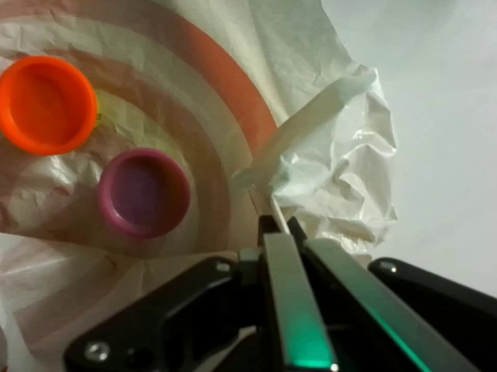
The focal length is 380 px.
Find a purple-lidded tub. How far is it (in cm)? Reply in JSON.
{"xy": [144, 194], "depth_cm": 21.7}
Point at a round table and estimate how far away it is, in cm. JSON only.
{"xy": [467, 170], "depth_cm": 27.7}
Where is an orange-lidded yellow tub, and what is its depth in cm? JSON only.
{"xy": [45, 106], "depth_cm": 20.3}
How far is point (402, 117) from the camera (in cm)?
26.9
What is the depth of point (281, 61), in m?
0.25
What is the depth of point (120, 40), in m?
0.24
